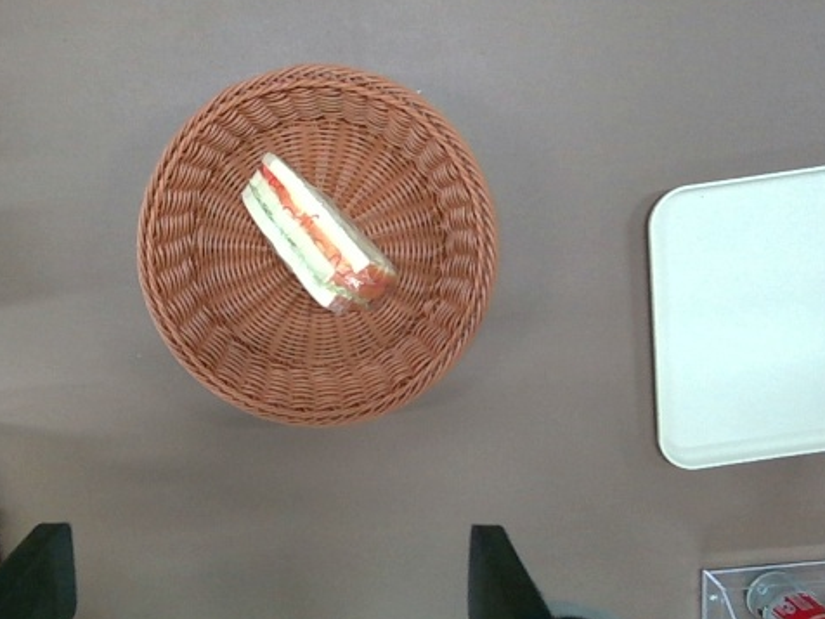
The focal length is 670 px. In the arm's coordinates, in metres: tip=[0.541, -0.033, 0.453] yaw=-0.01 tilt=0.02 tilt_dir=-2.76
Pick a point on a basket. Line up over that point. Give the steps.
Basket: pixel (236, 318)
Going straight down, the gripper lands at: (320, 290)
Offset right in the image ≈ -0.075 m
Offset up in the image ≈ -0.023 m
Image right, in the arm's axes = (cos(yaw), sin(yaw)) = (cos(-0.01), sin(-0.01)) = (1.000, -0.010)
Image up, in the arm's axes = (-sin(yaw), cos(yaw)) = (0.010, 1.000)
Move = offset right × image right + offset up × image up = -0.075 × (1.000, -0.010) + (-0.023) × (0.010, 1.000) = (-0.075, -0.022) m
New position = tip + move = (0.541, -0.033) + (-0.075, -0.022) = (0.466, -0.055) m
Distance to move = √((-0.075)² + (-0.022)²) = 0.078 m
Lined up before moving (within 0.02 m)? 0.078 ≥ 0.02, so no
